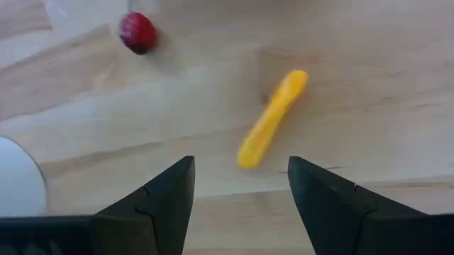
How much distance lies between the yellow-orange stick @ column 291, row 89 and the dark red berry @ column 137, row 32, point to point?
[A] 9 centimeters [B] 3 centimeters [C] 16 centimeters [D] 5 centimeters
[A] 9 centimeters

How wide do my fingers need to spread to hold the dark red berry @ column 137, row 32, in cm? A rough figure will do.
2 centimeters.

